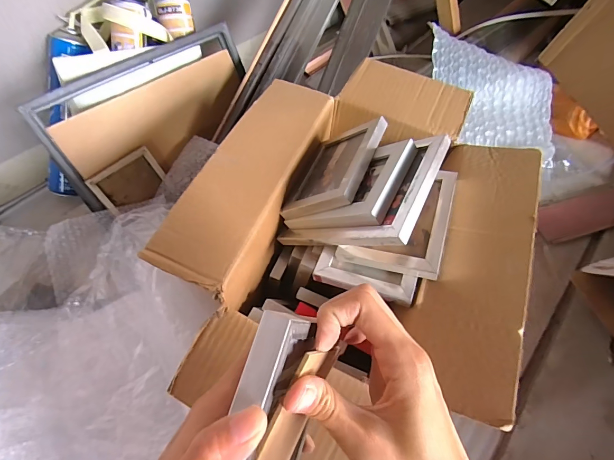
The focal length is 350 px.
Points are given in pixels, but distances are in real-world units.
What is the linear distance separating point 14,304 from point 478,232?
2.153 ft

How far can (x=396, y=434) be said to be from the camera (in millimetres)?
173

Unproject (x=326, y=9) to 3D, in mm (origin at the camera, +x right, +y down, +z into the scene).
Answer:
(37, -424, 675)

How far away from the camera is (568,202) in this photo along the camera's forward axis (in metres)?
0.72

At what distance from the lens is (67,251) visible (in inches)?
22.31

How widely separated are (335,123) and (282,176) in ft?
0.57

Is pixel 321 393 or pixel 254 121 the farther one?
pixel 254 121

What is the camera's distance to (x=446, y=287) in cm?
36.7

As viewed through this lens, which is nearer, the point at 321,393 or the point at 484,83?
the point at 321,393

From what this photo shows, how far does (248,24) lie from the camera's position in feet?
2.96

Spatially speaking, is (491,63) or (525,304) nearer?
(525,304)

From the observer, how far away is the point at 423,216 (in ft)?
1.38

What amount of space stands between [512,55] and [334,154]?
0.73 meters

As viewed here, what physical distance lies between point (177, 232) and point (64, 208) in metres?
0.52

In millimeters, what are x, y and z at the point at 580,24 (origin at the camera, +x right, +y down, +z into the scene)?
(580, -437, 743)

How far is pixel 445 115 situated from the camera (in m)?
0.50

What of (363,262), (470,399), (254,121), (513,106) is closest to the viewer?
(470,399)

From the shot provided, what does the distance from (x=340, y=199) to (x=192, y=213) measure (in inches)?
6.68

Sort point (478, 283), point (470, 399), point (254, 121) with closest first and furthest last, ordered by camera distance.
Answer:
point (470, 399)
point (478, 283)
point (254, 121)

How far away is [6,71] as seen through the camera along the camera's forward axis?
619mm

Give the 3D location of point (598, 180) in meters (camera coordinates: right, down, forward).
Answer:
(0.625, -0.106, 0.752)

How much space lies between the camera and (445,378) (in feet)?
1.06

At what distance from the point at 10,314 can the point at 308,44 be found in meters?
0.66
